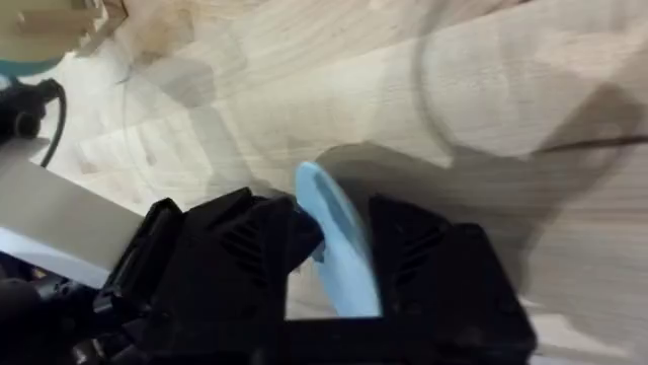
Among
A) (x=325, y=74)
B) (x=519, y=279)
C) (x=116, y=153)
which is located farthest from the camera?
(x=116, y=153)

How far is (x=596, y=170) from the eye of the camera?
14.6 cm

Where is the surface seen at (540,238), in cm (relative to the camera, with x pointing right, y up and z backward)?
(9.7, -2.8, -17.0)

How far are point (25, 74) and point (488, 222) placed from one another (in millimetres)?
413

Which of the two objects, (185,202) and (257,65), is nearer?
(257,65)

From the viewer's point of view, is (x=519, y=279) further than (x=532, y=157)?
Yes

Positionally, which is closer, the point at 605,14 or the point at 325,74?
the point at 605,14

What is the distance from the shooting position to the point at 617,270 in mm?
155

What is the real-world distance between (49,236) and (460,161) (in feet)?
0.766

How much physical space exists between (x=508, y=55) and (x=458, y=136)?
0.041 meters

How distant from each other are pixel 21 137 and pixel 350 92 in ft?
0.737

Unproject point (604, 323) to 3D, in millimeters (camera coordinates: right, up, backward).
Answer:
(124, -66, -165)

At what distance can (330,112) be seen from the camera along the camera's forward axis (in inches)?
8.69

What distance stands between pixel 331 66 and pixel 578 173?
13.1cm

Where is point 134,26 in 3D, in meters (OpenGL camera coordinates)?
(-0.170, 0.132, -0.324)

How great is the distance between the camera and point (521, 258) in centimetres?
17.8

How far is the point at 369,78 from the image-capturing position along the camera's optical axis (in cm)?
19.6

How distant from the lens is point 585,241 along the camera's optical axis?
6.23 inches

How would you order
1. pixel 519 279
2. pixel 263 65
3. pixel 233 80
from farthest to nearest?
1. pixel 233 80
2. pixel 263 65
3. pixel 519 279

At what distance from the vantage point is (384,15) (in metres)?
0.179

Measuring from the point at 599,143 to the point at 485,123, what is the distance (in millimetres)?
43

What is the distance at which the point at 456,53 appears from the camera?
164mm

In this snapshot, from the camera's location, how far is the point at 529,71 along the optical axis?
0.149m
